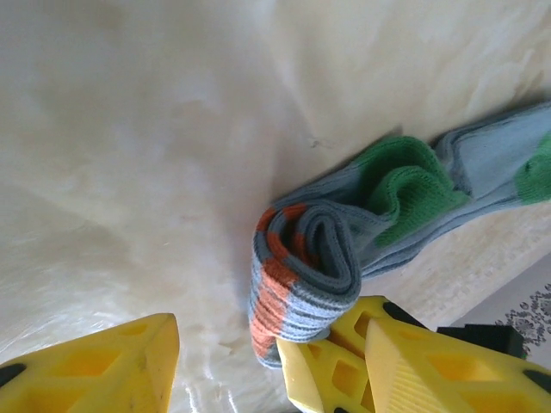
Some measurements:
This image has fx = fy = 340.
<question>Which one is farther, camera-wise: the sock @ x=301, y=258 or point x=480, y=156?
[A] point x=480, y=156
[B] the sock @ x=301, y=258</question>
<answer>A</answer>
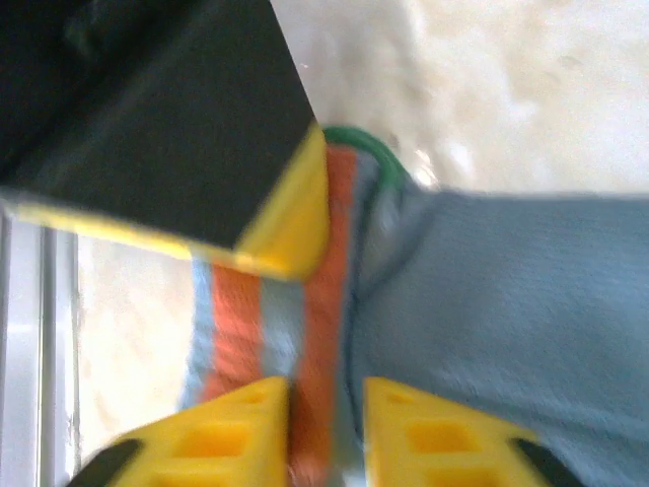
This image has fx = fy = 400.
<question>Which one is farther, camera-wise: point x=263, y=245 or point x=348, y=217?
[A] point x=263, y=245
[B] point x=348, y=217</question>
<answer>B</answer>
